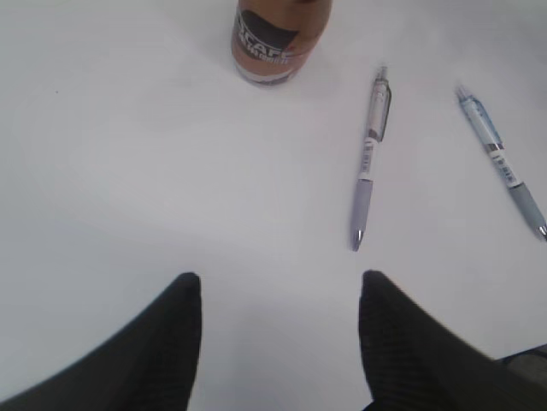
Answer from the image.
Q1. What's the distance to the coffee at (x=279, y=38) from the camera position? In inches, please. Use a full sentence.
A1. Along the camera's viewing axis, the coffee at (x=279, y=38) is 9.3 in out.

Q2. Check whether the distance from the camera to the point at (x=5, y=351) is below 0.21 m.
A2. no

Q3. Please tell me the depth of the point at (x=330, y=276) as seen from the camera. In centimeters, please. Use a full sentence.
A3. The point at (x=330, y=276) appears at a camera distance of 30.3 cm.

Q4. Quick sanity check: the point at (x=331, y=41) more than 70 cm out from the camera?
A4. no

